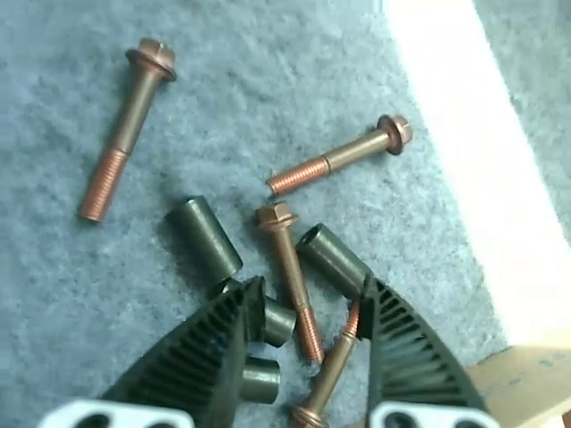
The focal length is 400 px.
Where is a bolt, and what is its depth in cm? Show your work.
Position in the image: (153, 58)
Edges: (113, 193), (158, 41)
Size in the image = √((158 − 113)² + (193 − 41)²) = 159 px
Actual size ≈ 6.2 cm
Distance from the camera = focal length × actual size / size in the image = 400 × 6.2 / 159 = 15.6 cm
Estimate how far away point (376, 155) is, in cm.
20.4
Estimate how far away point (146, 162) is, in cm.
16.8
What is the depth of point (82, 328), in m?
0.16
